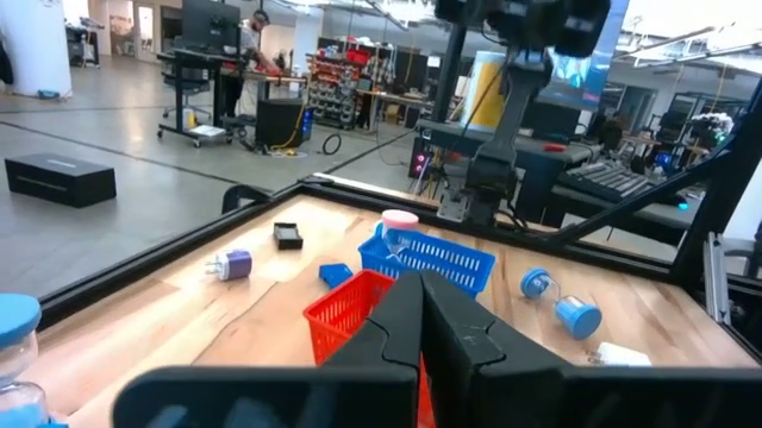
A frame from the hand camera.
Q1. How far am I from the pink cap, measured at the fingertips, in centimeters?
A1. 34.3cm

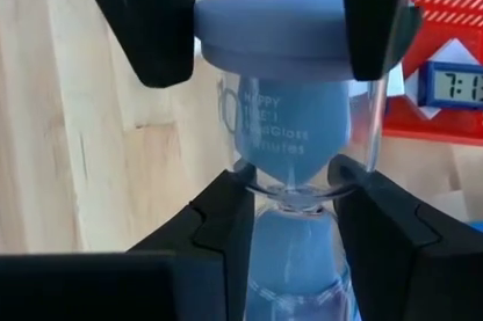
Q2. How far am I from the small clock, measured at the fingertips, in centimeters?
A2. 22.4cm

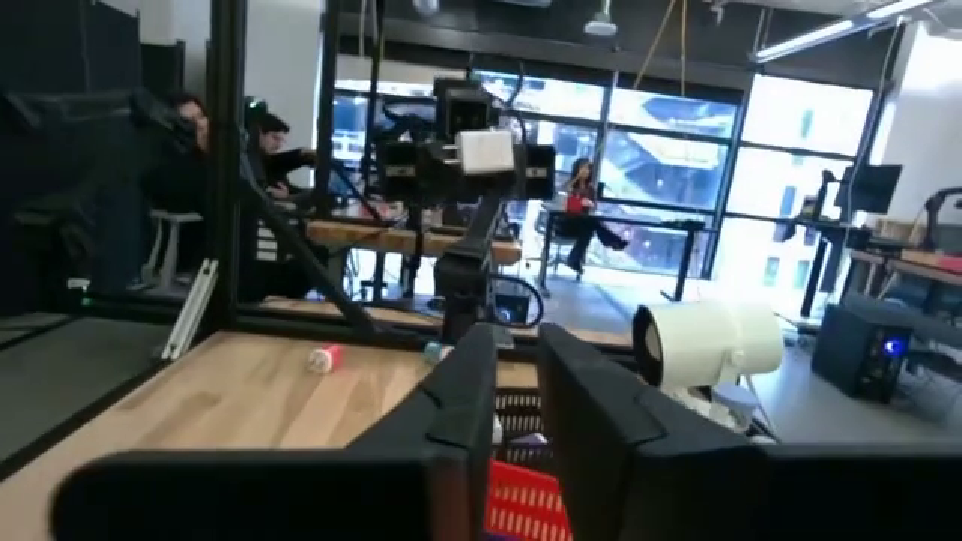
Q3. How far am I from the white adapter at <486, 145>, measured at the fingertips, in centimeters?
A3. 35.4cm

